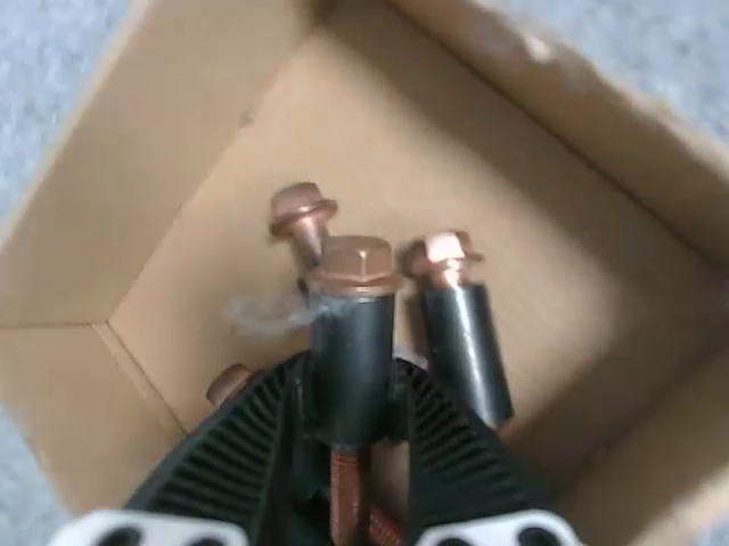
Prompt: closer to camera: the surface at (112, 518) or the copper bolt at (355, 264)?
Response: the surface at (112, 518)

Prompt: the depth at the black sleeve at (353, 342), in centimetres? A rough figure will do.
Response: about 11cm

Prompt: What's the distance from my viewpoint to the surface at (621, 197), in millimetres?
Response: about 127mm

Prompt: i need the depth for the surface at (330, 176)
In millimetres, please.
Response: about 161mm

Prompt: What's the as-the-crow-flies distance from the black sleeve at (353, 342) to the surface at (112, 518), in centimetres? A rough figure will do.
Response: about 6cm

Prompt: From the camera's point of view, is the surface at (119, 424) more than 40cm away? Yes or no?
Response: no

